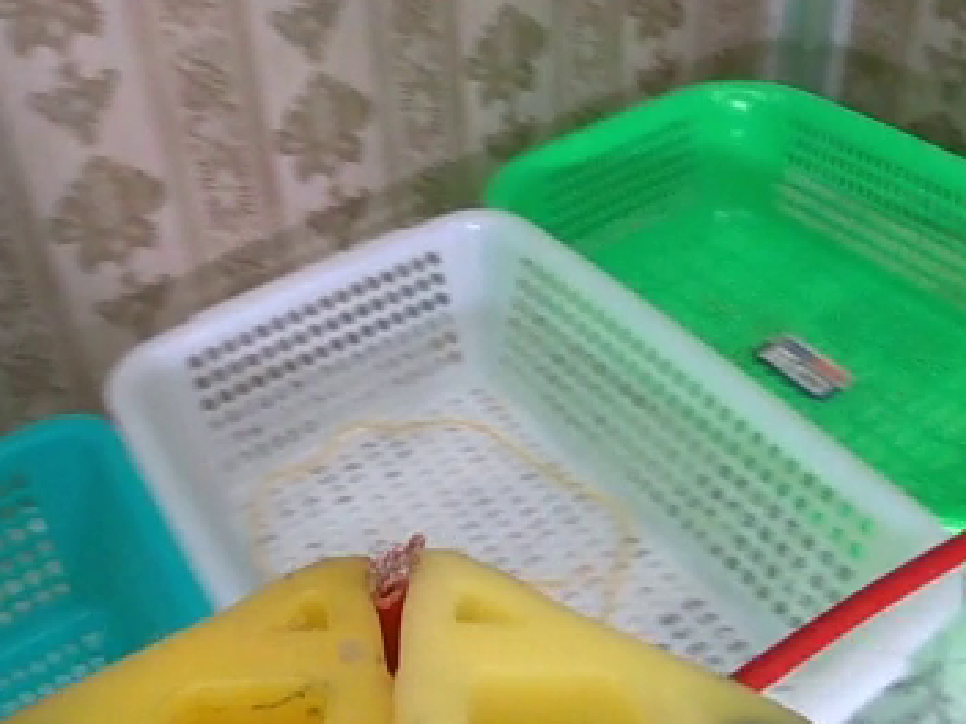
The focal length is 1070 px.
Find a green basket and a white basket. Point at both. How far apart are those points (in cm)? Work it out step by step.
Green basket: pixel (956, 319), depth: about 67.4 cm
White basket: pixel (456, 385), depth: about 66.9 cm
Offset across the image: about 32.0 cm
Depth offset = 67.4 - 66.9 = 0.5 cm
Straight-line distance = sqrt(offset across the image^2 + depth offset^2) = sqrt(32.0^2 + 0.5^2) = 32.0 cm
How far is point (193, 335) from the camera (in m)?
0.59
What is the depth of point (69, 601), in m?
0.56
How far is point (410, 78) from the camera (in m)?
0.68
